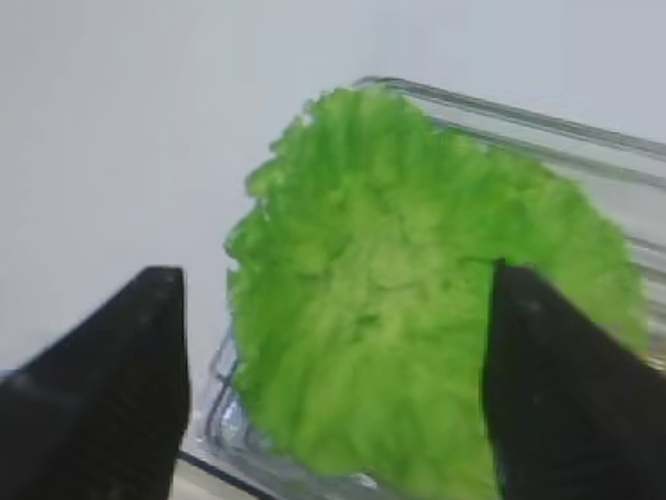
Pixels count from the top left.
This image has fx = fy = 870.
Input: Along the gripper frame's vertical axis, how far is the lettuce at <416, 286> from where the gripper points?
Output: Move 3.1 in down.
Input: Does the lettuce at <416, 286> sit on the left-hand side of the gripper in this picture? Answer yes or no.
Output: No
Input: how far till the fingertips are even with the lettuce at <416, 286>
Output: Close to 5.6 in.
